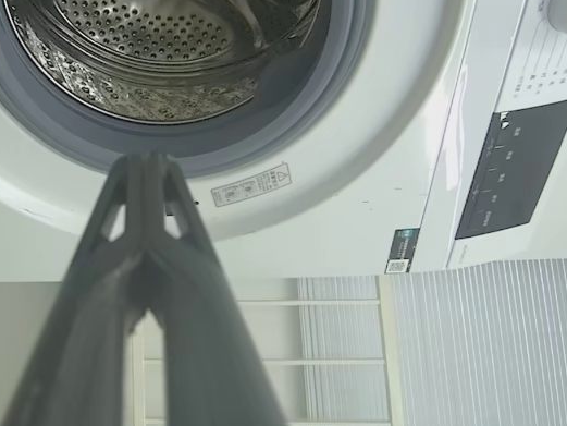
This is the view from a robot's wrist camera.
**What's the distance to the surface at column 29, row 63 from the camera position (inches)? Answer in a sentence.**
Along the camera's viewing axis, the surface at column 29, row 63 is 18.1 in out.

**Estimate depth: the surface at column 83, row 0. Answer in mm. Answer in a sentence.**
The surface at column 83, row 0 has a depth from the camera of 769 mm.

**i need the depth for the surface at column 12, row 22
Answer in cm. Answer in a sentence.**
The distance from the camera to the surface at column 12, row 22 is 42.7 cm.

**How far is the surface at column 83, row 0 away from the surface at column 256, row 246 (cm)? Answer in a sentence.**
As the crow flies, the surface at column 83, row 0 to the surface at column 256, row 246 is 49.3 cm.

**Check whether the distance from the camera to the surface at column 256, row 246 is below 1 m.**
Yes

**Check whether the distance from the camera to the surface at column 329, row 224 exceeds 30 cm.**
Yes

